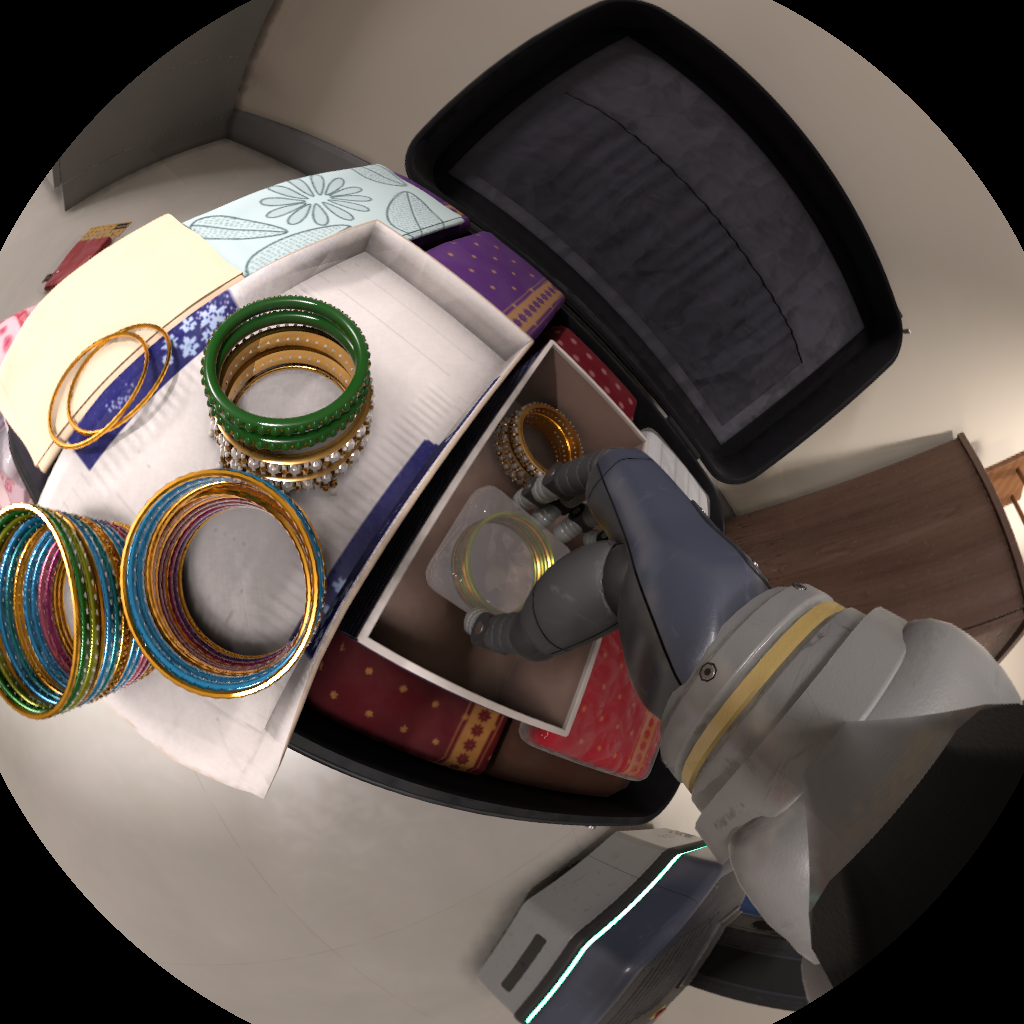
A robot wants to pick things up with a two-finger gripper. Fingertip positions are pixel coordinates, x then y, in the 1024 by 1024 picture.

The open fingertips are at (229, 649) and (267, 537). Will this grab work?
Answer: No

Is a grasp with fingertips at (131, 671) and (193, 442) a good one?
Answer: No

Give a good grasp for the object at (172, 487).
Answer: [[212, 705], [272, 474]]

